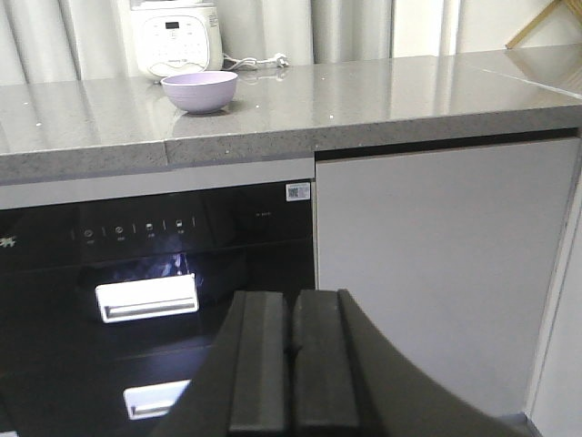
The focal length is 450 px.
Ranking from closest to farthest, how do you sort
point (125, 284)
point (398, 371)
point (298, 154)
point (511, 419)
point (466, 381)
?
point (398, 371), point (298, 154), point (125, 284), point (466, 381), point (511, 419)

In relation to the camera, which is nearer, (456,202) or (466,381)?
(456,202)

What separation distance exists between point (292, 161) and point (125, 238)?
0.984ft

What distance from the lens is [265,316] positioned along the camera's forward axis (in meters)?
0.10

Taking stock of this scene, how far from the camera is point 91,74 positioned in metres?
1.22

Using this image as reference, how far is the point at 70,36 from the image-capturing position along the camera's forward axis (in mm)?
1205

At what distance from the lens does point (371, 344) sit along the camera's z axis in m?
0.09

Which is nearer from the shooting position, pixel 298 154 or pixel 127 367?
pixel 298 154

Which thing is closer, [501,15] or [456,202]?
[456,202]

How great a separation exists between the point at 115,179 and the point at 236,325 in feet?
2.13

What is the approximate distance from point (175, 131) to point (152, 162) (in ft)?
0.22

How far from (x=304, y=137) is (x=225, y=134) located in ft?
0.39

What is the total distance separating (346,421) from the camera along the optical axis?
0.07m

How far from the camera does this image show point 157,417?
2.977ft

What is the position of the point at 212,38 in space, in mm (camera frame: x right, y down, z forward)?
(-183, -389, 1065)

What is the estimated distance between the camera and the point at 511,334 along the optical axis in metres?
0.94

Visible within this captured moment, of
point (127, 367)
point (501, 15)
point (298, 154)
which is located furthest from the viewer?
point (501, 15)

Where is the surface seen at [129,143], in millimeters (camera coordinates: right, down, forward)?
(-235, -89, 663)

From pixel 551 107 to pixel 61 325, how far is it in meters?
0.90

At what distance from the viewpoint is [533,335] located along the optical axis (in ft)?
3.11

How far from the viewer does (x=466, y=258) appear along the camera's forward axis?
84.3 centimetres

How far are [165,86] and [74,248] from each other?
0.30 meters

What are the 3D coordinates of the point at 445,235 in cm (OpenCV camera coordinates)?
(27.9, 5.7, 81.5)
